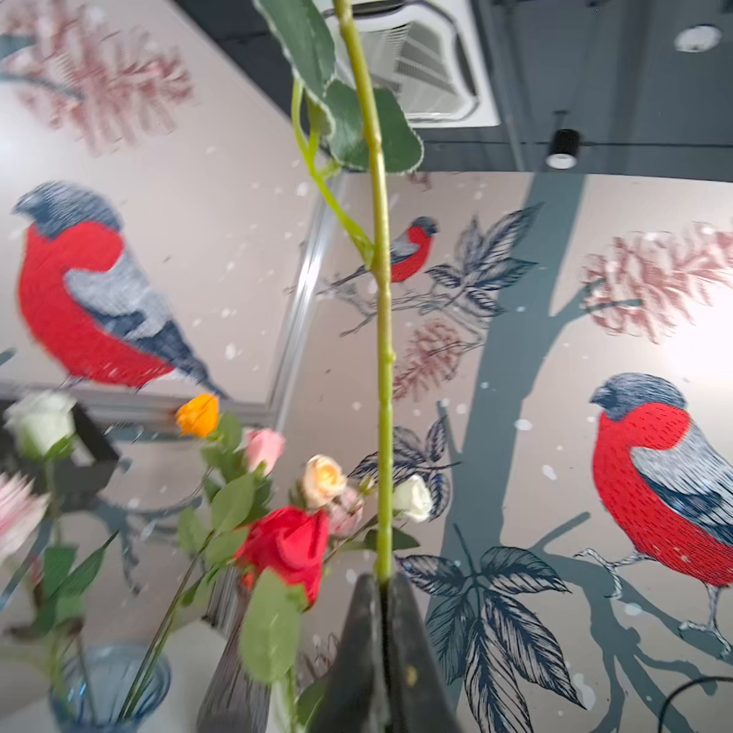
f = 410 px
**I'm trying to figure out if the leaf at (523, 634) or the red rose at (286, 540) is closer to the camera. Which?**
The red rose.

**What depth would a depth sensor at the camera report for the blue vase at (115, 660)? Round it.**
About 17 inches.

**how far the red rose at (286, 540) from the leaf at (523, 634)
Round it.**
About 22 inches.

**Please check if the leaf at (523, 634)'s width goes beyond 5.6 inches.**
No.

